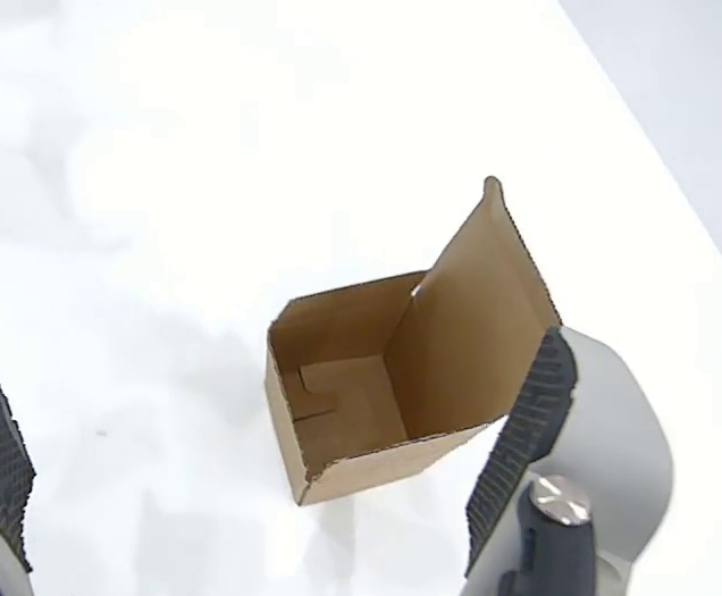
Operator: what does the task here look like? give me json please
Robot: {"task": "possibly handling or closing a small box", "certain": false}
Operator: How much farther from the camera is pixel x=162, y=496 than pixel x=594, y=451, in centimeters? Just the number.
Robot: 21.8
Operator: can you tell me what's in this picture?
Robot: an open, empty brown cardboard box sits on a white surface, with gripper fingers with dark ridged pads at the edges of the view.
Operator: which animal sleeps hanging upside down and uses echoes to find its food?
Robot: a bat
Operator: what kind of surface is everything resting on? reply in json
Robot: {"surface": "plain white surface"}
